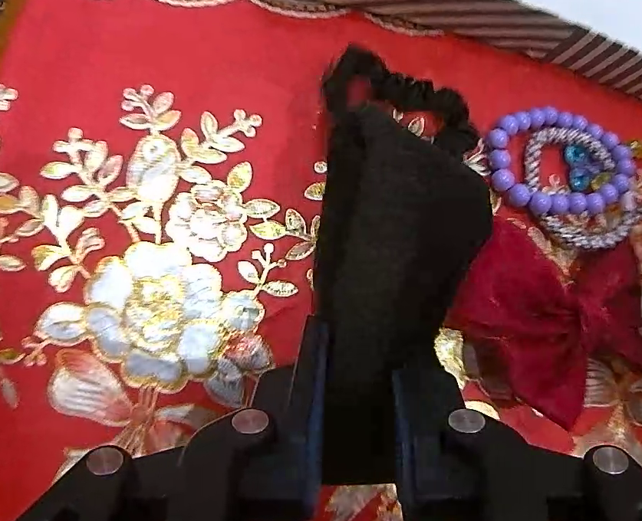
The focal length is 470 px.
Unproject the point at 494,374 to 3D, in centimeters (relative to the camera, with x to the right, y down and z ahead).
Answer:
(6.9, 4.7, 17.7)

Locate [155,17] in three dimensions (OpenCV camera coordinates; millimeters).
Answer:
(-74, -104, 177)

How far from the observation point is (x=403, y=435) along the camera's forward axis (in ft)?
0.260

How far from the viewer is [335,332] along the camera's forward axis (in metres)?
0.107

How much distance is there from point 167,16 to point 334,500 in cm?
20.8

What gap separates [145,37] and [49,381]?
143 millimetres

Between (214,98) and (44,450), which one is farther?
(214,98)

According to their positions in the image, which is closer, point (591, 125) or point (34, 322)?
point (34, 322)

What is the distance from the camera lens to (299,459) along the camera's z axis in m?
0.076

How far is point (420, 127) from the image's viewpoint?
0.618 feet

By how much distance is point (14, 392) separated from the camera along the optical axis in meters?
0.143

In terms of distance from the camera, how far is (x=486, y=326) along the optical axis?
157 mm

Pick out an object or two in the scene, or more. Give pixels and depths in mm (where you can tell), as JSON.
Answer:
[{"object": "red cloth", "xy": [176, 50], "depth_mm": 177}, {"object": "black pouch", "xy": [398, 241], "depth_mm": 114}, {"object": "black scrunchie", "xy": [398, 96], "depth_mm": 182}, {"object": "purple bead bracelet", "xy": [559, 165]}, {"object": "red bow", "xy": [559, 318], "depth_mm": 165}]

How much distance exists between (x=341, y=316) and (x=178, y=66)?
0.431 ft

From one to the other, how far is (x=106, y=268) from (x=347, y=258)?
0.323ft

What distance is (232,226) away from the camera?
17.1 cm

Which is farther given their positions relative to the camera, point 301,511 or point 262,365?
point 262,365

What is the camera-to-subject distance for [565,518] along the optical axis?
6.5 centimetres
